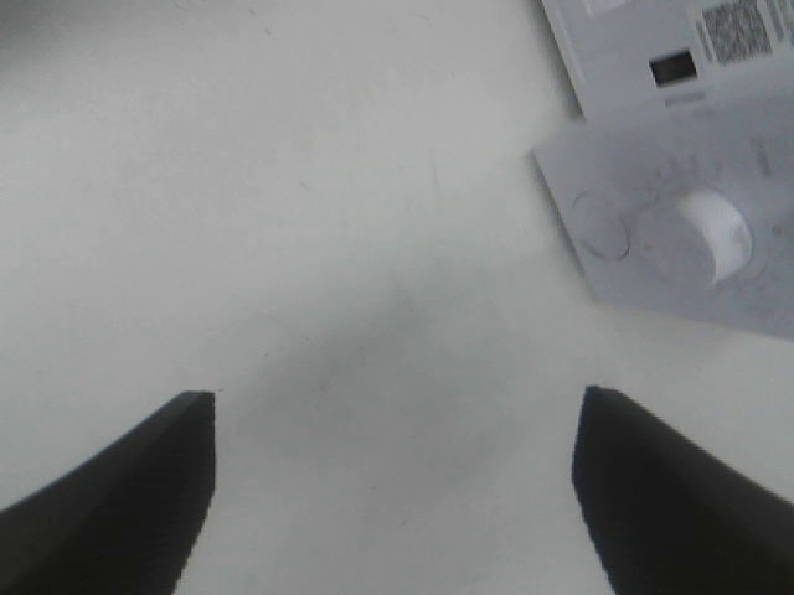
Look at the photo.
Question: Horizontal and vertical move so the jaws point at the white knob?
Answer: right 4.4 inches, up 0.3 inches

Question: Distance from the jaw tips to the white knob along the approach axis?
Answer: 4.0 inches

